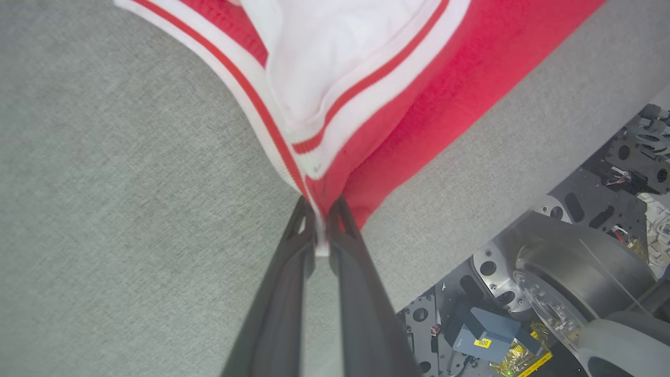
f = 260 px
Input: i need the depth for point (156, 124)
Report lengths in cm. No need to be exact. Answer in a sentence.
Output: Relative to the camera, point (156, 124) sits at a depth of 13 cm.
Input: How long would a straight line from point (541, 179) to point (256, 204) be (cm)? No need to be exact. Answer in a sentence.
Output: From point (541, 179) to point (256, 204) it is 20 cm.
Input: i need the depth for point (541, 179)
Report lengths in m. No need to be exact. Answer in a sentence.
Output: The distance from the camera to point (541, 179) is 0.18 m.
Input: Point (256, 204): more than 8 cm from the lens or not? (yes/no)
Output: yes
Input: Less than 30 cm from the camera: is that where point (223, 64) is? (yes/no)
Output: yes
